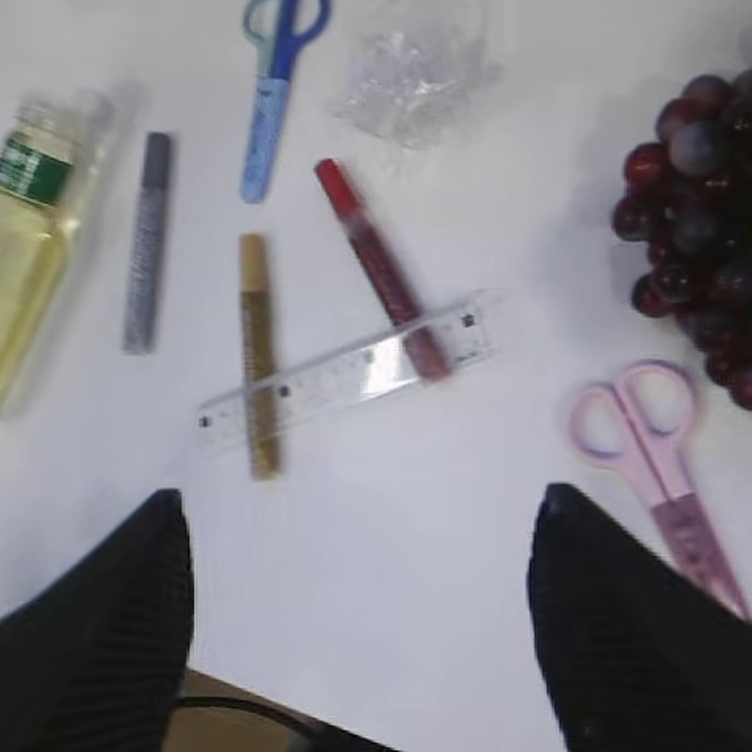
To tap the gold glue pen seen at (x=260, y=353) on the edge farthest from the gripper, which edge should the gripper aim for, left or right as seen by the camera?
left

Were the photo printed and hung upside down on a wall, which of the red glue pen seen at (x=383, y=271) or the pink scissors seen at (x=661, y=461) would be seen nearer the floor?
the red glue pen

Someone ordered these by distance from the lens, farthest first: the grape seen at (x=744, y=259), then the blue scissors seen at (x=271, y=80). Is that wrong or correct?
wrong

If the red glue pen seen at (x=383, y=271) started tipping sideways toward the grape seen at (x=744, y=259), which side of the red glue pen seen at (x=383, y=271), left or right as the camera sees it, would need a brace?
right

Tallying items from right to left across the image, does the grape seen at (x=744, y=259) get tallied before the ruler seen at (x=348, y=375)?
yes

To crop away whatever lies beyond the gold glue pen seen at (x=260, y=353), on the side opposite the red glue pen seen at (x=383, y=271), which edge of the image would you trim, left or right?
left

